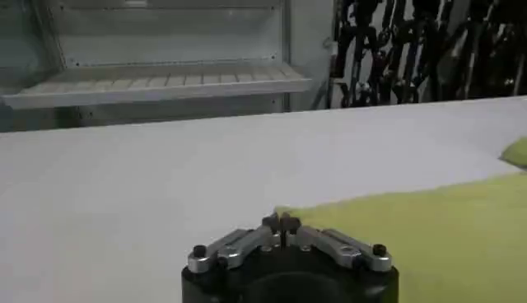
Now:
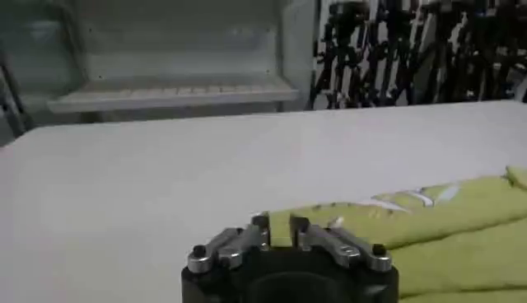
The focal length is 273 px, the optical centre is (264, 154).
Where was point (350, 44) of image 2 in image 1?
[371, 24]
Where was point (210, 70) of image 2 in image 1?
[206, 56]
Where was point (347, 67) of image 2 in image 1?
[368, 52]
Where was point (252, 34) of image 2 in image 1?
[254, 13]
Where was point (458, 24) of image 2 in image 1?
[494, 0]
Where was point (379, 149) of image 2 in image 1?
[460, 172]
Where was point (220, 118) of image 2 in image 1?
[218, 121]
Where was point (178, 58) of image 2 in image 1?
[168, 41]
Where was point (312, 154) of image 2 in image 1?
[362, 182]
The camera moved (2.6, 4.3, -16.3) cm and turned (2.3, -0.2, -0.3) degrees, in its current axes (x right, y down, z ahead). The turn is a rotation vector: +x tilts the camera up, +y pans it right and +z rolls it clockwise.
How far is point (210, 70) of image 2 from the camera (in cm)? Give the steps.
Match in image 1: (206, 56)
Lens distortion: small
Without the rotation = (206, 56) rotated by (-2.3, 0.2, 0.3) degrees = (208, 68)
Disparity in x = 208 - 210 = -2 px, too small to triangulate
Estimated depth ≈ 131.2 cm
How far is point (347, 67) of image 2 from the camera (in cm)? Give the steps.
Match in image 1: (368, 52)
Lens distortion: small
Without the rotation = (368, 52) rotated by (-2.3, 0.2, 0.3) degrees = (368, 65)
Disparity in x = 368 - 347 = 21 px
Pixels from centre = 368 - 264 = 104 px
Depth = (focal length * move right - pixels from centre * move ahead) / disparity = (273 * 2.6 - 104 * (-16.3)) / 21 = (709.8 - (-1695.2)) / 21 = 2405 / 21 = 114.5 cm
